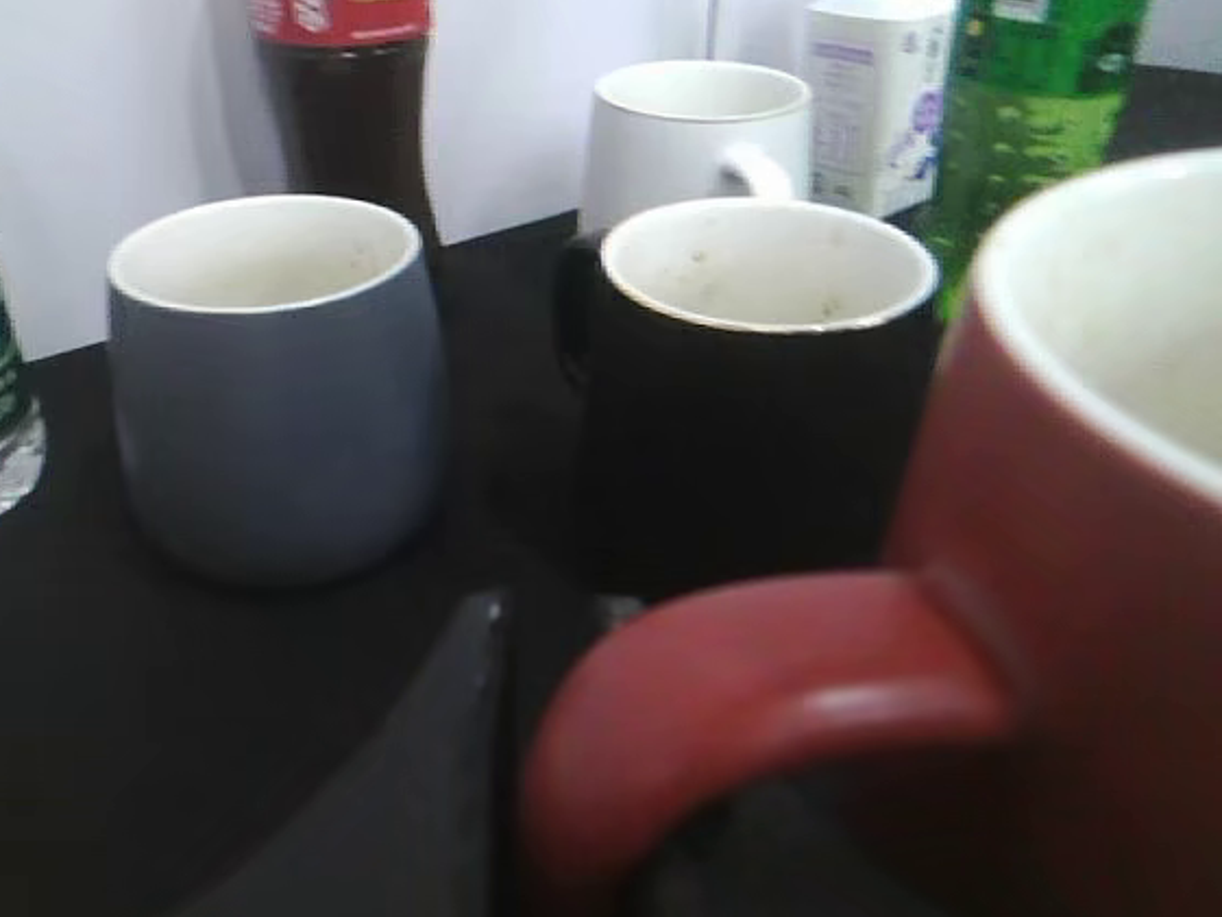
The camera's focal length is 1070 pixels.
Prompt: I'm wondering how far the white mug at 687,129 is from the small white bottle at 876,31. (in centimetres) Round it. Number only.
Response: 17

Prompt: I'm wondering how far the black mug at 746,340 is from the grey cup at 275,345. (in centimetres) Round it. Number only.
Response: 11

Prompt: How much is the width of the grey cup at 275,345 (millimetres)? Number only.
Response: 81

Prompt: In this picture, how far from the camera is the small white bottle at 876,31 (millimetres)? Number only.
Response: 479

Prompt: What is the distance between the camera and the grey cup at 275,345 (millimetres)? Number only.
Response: 244

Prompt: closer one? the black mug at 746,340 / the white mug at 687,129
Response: black mug

